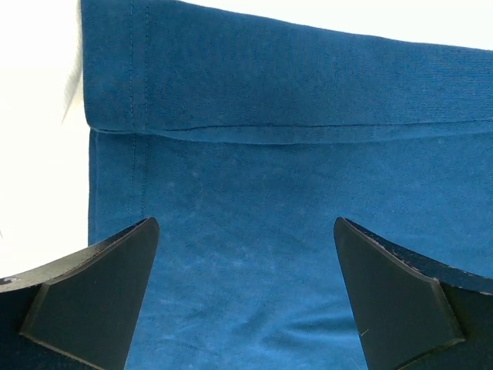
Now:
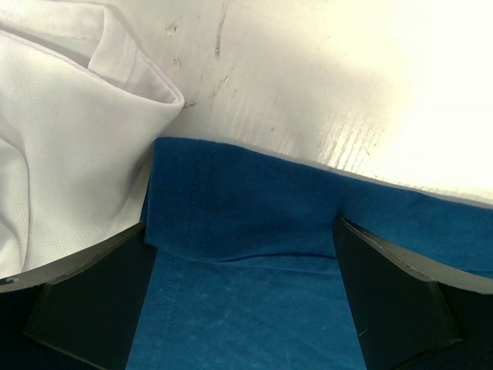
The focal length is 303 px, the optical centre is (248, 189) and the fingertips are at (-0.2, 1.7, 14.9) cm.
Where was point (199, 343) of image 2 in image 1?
[175, 242]
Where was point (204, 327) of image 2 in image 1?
[177, 222]
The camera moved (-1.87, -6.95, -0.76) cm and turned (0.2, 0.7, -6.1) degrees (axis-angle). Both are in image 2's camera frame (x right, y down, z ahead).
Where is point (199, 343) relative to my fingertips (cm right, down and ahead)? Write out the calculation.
Match in image 1: (175, 242)
Lens distortion: small
With the camera's turn undone = (175, 242) rotated by (-0.2, -0.7, 6.1) degrees = (166, 235)
Parallax in y = 235 - 343 = -108 px
Pixels from centre = 235 - 189 = 46 px
Depth = (focal length * move down - pixels from centre * move ahead) / parallax = (303 * (-6.95) - 46 * (-0.76)) / (-108) = (-2105.85 - (-34.96)) / (-108) = -2070.89 / (-108) = 19.2 cm
Right of the camera = (x - centre x) * depth / focal length = (199 - 248) * 19.2 / 303 = -3.1 cm
Down from the camera = (y - centre y) * depth / focal length = (343 - 189) * 19.2 / 303 = 9.8 cm
Offset = (right, down, depth) - fingertips = (-3.1, 9.8, 19.2) - (-0.2, 1.7, 14.9) = (-2.9, 8.1, 4.3) cm
Between the fingers? no
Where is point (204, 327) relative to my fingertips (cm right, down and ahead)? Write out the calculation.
Match in image 1: (177, 222)
Lens distortion: small
With the camera's turn undone = (177, 222) rotated by (-0.2, -0.7, 6.1) degrees = (170, 215)
Parallax in y = 215 - 327 = -112 px
Pixels from centre = 215 - 189 = 26 px
Depth = (focal length * move down - pixels from centre * move ahead) / parallax = (303 * (-6.95) - 26 * (-0.76)) / (-112) = (-2105.85 - (-19.76)) / (-112) = -2086.09 / (-112) = 18.6 cm
Right of the camera = (x - centre x) * depth / focal length = (204 - 248) * 18.6 / 303 = -2.7 cm
Down from the camera = (y - centre y) * depth / focal length = (327 - 189) * 18.6 / 303 = 8.5 cm
Offset = (right, down, depth) - fingertips = (-2.7, 8.5, 18.6) - (-0.2, 1.7, 14.9) = (-2.5, 6.8, 3.7) cm
Between the fingers? no
